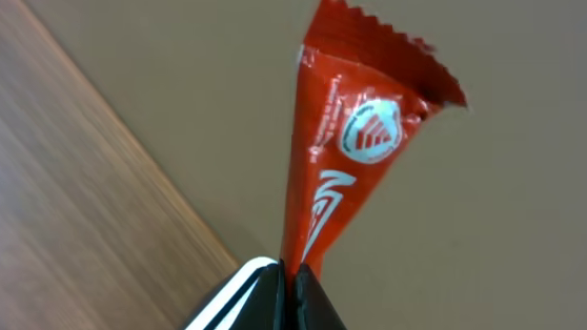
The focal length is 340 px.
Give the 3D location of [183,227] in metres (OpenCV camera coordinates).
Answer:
(-0.111, 0.063, 0.344)

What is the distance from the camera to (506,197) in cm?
23.5

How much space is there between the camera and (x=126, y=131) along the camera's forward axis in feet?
1.177

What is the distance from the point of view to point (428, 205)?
0.260 meters

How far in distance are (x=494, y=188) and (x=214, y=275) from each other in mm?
257

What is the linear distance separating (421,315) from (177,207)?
250 millimetres

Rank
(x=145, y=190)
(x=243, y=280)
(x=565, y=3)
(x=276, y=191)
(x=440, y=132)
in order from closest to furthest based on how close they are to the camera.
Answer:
(x=565, y=3) → (x=440, y=132) → (x=243, y=280) → (x=276, y=191) → (x=145, y=190)

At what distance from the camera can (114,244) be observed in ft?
0.944

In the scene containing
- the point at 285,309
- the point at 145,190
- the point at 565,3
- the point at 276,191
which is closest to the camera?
the point at 285,309

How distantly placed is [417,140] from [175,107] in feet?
0.724

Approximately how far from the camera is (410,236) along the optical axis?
27.5 centimetres

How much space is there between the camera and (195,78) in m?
0.305

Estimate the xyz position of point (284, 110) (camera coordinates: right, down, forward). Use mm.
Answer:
(-7, -45, 281)

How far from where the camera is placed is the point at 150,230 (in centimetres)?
31.8

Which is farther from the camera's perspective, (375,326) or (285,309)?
(375,326)

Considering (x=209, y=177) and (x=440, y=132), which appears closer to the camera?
(x=440, y=132)

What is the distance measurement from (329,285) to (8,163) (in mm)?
290

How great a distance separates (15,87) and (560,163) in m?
0.436

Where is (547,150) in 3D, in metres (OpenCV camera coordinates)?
(0.161, -0.009, 0.216)

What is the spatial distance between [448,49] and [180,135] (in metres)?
0.245

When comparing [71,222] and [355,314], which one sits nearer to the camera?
[71,222]

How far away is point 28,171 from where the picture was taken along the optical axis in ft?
0.892

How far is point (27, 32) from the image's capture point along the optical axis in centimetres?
34.3
